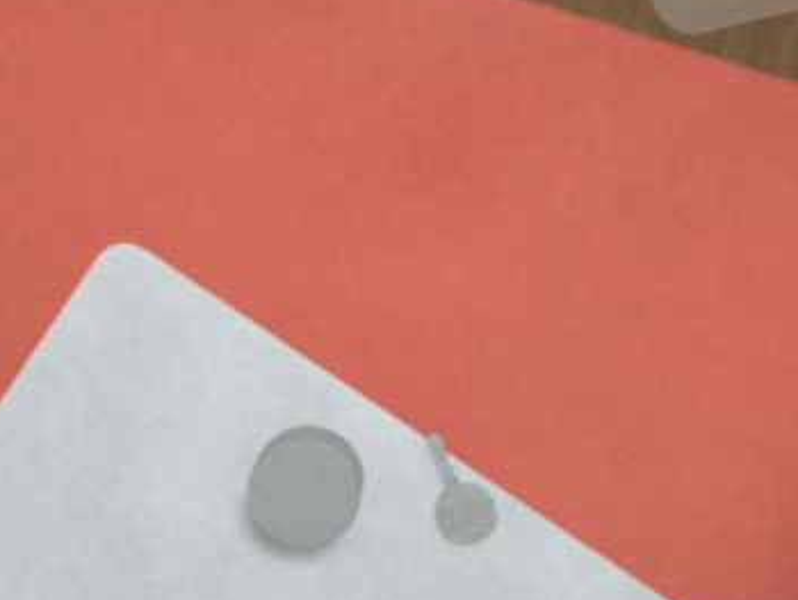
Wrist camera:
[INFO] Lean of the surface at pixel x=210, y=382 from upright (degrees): 90
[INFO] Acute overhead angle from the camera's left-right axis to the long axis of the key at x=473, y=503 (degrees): 58
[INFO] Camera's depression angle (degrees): 79
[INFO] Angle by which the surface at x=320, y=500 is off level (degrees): 0
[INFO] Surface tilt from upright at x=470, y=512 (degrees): 90
